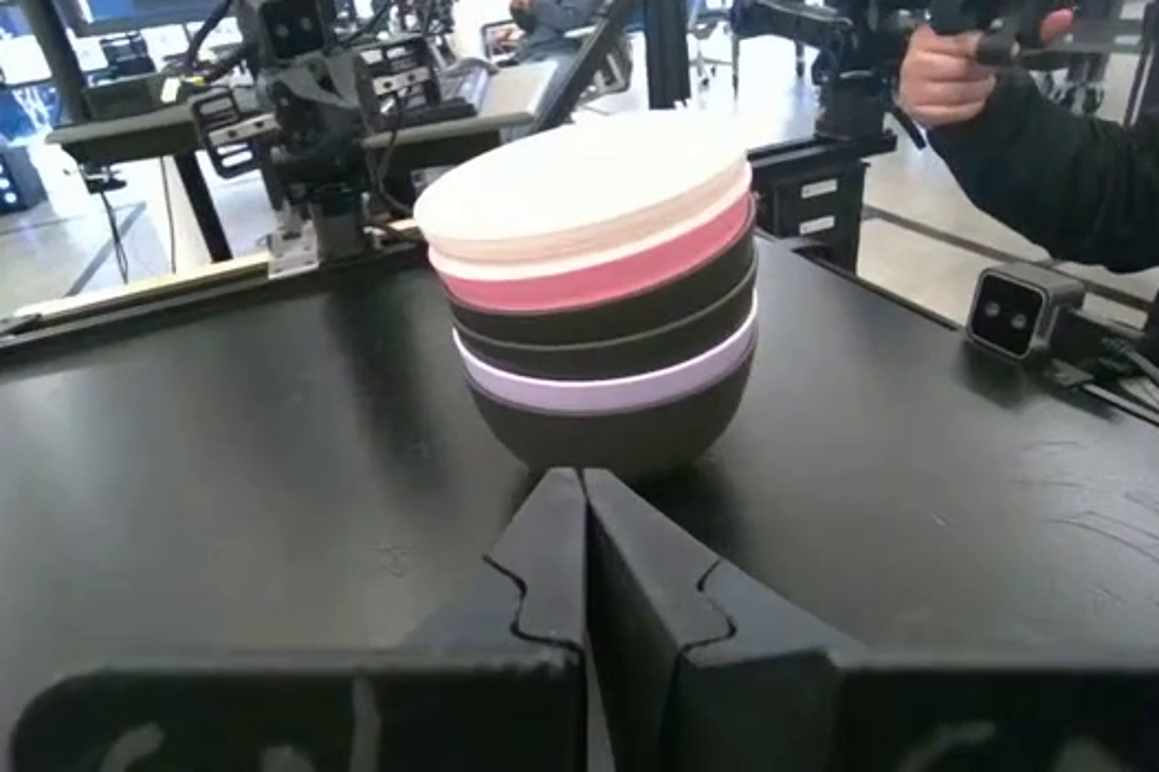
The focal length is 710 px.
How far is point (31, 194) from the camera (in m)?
4.854
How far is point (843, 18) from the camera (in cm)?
77.0
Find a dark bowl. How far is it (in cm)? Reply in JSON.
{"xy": [645, 311], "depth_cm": 28.3}
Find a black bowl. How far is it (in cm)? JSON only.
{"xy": [638, 443], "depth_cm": 31.7}
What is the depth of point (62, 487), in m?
0.463
